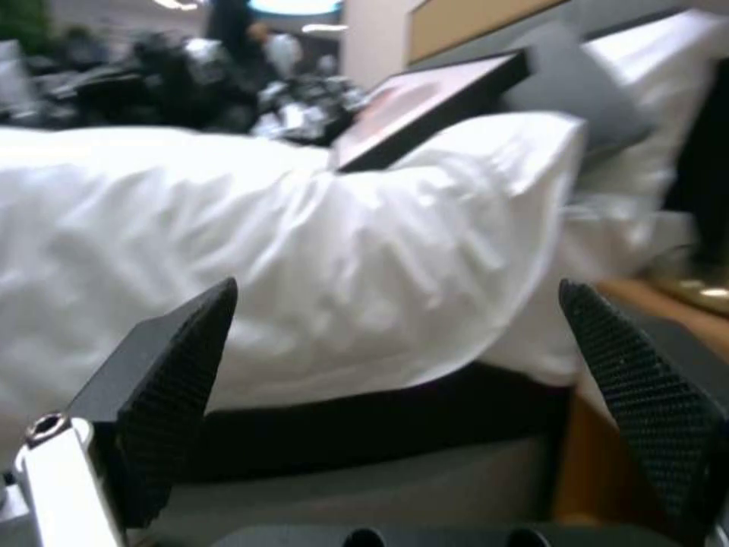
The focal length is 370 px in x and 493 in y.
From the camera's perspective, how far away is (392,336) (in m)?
0.470

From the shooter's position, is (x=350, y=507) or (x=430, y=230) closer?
(x=430, y=230)

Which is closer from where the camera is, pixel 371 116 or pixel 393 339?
pixel 393 339

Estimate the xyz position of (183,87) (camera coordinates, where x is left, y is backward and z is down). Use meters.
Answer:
(0.455, -0.926, -0.349)

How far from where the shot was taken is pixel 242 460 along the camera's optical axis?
0.524 metres

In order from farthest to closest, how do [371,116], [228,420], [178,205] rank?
[371,116] > [228,420] > [178,205]

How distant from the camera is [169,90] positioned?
0.903 metres

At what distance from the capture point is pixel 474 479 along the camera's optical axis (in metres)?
0.658

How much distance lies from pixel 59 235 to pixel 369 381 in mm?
353

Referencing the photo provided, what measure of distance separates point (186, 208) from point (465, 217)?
0.320m

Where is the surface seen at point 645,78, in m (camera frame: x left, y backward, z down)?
(-0.484, -0.627, -0.250)

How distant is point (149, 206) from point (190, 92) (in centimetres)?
65.5

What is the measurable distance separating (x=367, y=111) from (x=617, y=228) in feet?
2.145

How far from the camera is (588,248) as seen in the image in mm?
610

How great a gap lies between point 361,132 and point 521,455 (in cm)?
57.3

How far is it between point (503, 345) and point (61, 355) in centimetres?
57.1

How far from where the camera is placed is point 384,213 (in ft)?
1.491

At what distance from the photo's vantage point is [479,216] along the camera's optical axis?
0.447m

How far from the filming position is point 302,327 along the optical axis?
1.432 ft

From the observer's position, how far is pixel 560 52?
64.1 centimetres

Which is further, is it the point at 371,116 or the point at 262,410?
the point at 371,116

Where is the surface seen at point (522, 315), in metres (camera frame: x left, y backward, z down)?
(-0.252, -0.588, 0.051)

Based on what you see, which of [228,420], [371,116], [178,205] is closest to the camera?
[178,205]
